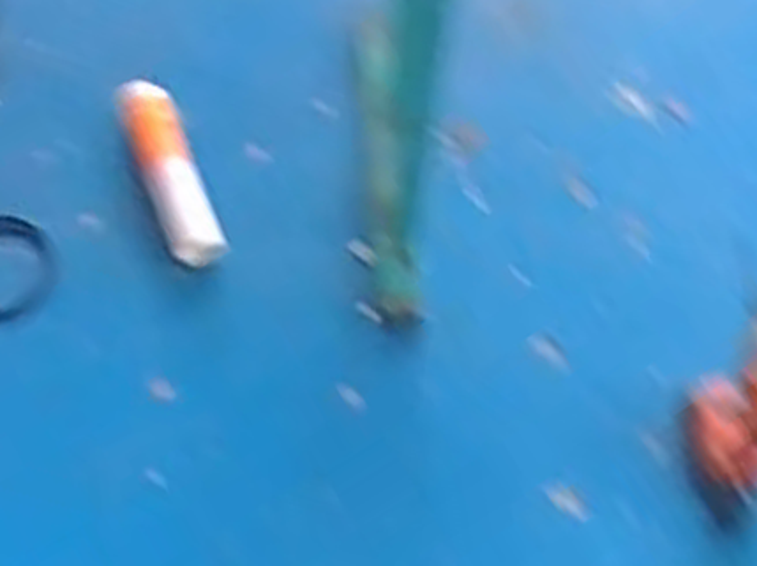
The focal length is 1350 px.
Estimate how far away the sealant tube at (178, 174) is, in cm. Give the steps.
Edge pixels: (134, 79), (205, 267)
Physical span ≈ 23.0 cm
Span in the image = √((205 − 134)² + (267 − 79)²) = 201 px
Depth = focal length × physical span / span in the image = 1350 × 23.0 / 201 = 154.5 cm
